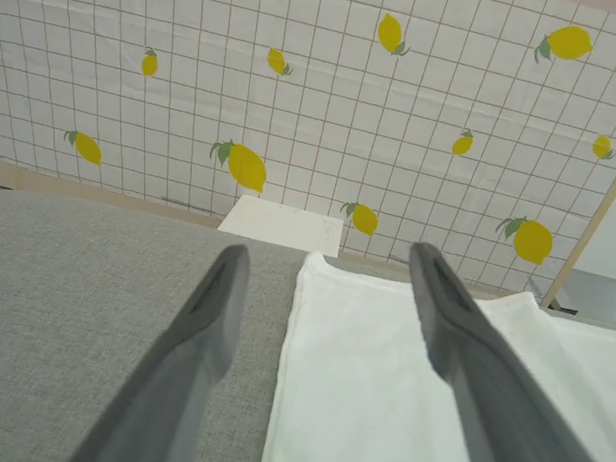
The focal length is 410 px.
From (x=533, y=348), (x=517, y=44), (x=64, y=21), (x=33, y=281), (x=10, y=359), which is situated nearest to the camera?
(x=10, y=359)

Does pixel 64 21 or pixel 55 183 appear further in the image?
pixel 55 183

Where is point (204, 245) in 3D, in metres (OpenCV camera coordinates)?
(-0.080, 0.010, 0.319)

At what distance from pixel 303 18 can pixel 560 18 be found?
415 millimetres

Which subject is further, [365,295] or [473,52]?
[473,52]

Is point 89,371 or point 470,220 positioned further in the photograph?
point 470,220

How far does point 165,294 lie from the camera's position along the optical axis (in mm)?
255

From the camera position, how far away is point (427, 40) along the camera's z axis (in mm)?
687

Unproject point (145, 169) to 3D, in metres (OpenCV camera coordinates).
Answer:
(-0.349, -0.133, 0.886)

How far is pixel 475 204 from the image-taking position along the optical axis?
808mm

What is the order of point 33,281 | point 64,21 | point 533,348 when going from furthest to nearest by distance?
point 64,21, point 533,348, point 33,281

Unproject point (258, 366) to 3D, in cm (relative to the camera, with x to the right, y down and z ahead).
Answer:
(-2.6, 7.1, 21.9)

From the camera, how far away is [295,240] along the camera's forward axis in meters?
0.771

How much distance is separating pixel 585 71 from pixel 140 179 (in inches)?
34.27

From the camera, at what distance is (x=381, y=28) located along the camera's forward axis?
27.08 inches

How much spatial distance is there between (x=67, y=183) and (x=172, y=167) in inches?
10.44

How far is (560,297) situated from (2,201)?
1003mm

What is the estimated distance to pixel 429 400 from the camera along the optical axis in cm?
22.0

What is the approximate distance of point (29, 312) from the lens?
22.7 centimetres

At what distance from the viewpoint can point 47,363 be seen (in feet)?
0.651

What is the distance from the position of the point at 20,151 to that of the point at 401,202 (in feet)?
2.758

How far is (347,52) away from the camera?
713 millimetres

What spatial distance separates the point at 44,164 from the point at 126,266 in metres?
0.814
